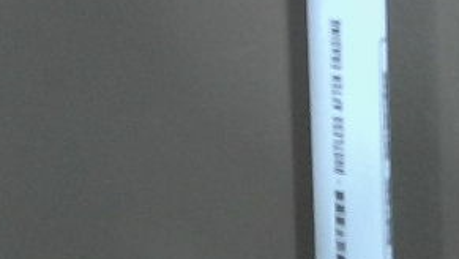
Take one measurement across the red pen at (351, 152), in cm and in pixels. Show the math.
Actual size ≈ 1.6 cm
Edge pixels: (309, 154), (390, 152)
Size in pixels = √((390 − 309)² + (154 − 152)²) = 81 px
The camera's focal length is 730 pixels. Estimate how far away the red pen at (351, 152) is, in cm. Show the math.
Distance from the camera = focal length × actual size / size in pixels = 730 × 1.6 / 81 = 14.4 cm
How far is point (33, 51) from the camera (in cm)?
15.4
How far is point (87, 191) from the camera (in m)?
0.155
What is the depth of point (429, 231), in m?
0.156
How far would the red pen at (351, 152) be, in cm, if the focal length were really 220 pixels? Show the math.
Distance from the camera = focal length × actual size / size in pixels = 220 × 1.6 / 81 = 4.3 cm
